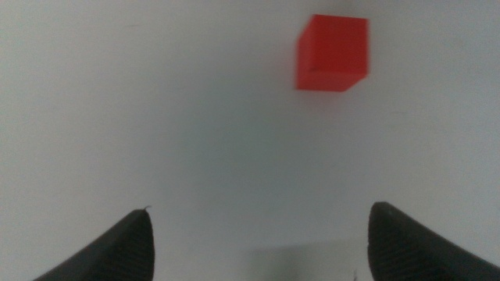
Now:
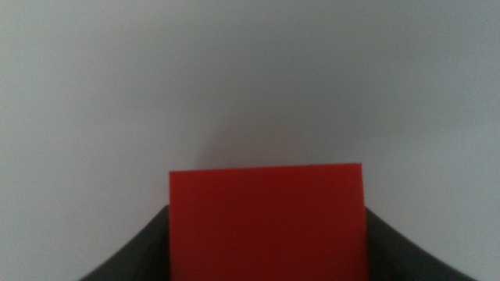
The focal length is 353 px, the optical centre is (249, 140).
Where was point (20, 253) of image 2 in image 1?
[222, 60]
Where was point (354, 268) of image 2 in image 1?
on the gripper
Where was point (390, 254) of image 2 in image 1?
on the gripper
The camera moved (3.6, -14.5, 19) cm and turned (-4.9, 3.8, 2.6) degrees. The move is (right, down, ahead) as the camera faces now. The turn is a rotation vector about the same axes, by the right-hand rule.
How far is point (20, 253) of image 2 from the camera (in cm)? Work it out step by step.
In image 1: (222, 60)
Lens distortion: small
Corrected for the turn = (222, 60) rotated by (4.9, -3.8, -2.6) degrees = (193, 29)
Disparity in y = 29 - 253 = -224 px
Pixels from centre = 29 - 140 = -111 px
Depth = (focal length · move down - pixels from centre · move ahead) / disparity = (353 · (-14.5) - (-111) · 19) / (-224) = (-5118.5 - (-2109)) / (-224) = -3009.5 / (-224) = 13.4 cm
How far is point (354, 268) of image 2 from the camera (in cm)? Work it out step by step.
In image 1: it moves with the camera, so can't triangulate
Depth ≈ 9.4 cm
